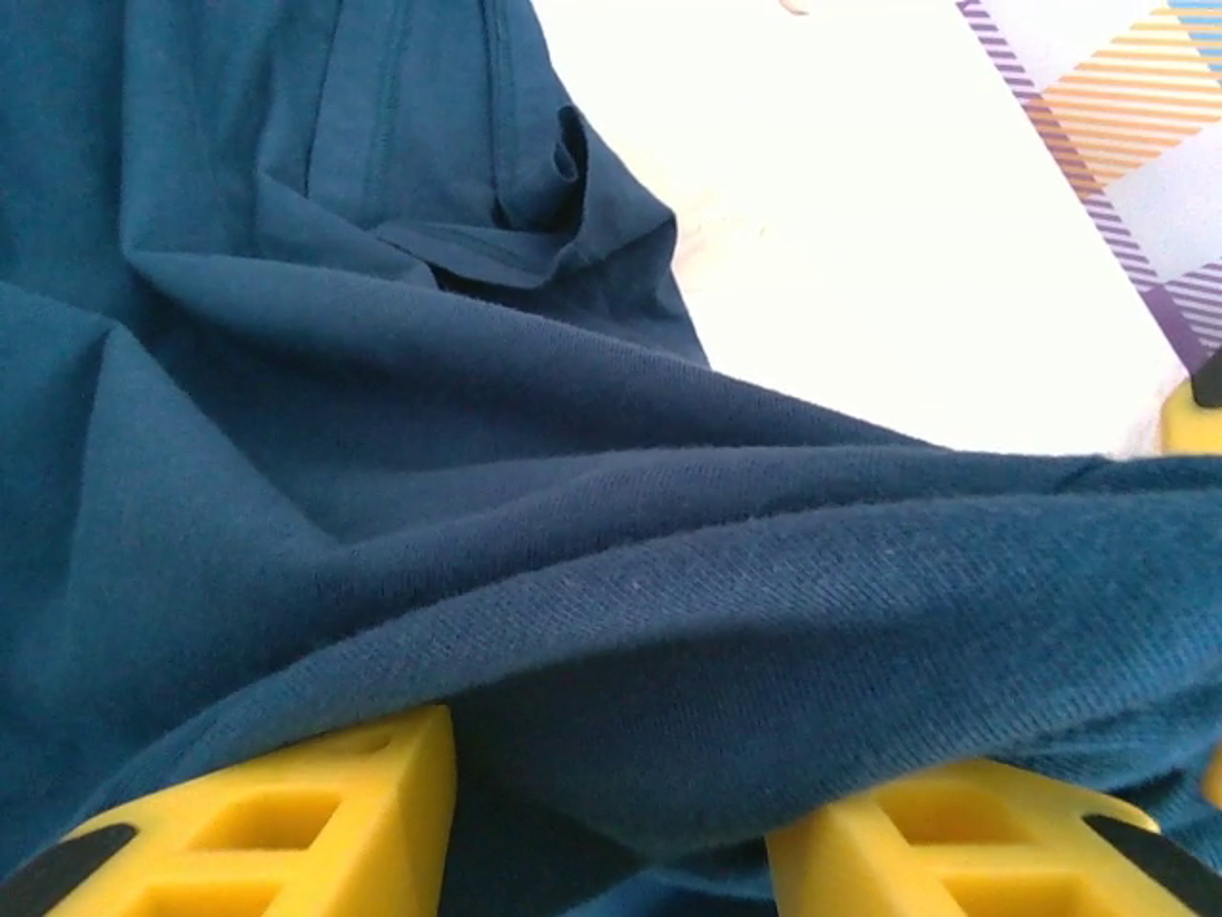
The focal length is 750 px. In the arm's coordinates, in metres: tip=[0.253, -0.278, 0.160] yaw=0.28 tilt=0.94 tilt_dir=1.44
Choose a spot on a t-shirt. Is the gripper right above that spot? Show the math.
T-shirt: at (631, 631)
Spot straight below the gripper: (606, 745)
Offset right in the picture ≈ -0.012 m (as if seen from straight overhead; perspective puts the point's pixel right of the landing spot)
Offset up in the picture ≈ 0.010 m
Picture right, in the arm's axes = (cos(yaw), sin(yaw)) = (cos(0.28), sin(0.28)) = (0.961, 0.276)
Picture up, in the arm's axes = (-sin(yaw), cos(yaw)) = (-0.276, 0.961)
Move = offset right * picture right + offset up * picture up = -0.012 * (0.961, 0.276) + 0.010 * (-0.276, 0.961) = (-0.014, 0.006) m
Target = tip + move = (0.253, -0.278) + (-0.014, 0.006) = (0.239, -0.272) m
Length of the move = sqrt((-0.014)^2 + 0.006^2) = 0.015 m
Lined up (within 0.02 m)? 0.015 < 0.02, so yes
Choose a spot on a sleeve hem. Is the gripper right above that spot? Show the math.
Sleeve hem: at (545, 201)
Spot straight below the gripper: (606, 745)
Offset right in the picture ≈ 0.037 m (as if seen from straight overhead; perspective puts the point's pixel left of the landing spot)
Offset up in the picture ≈ 0.182 m
Picture right, in the arm's axes = (cos(yaw), sin(yaw)) = (cos(0.28), sin(0.28)) = (0.961, 0.276)
Picture up, in the arm's axes = (-sin(yaw), cos(yaw)) = (-0.276, 0.961)
Move = offset right * picture right + offset up * picture up = 0.037 * (0.961, 0.276) + 0.182 * (-0.276, 0.961) = (-0.015, 0.185) m
Target = tip + move = (0.253, -0.278) + (-0.015, 0.185) = (0.238, -0.093) m
Length of the move = sqrt((-0.015)^2 + 0.185^2) = 0.186 m
Lined up (within 0.02 m)? 0.186 >= 0.02, so no
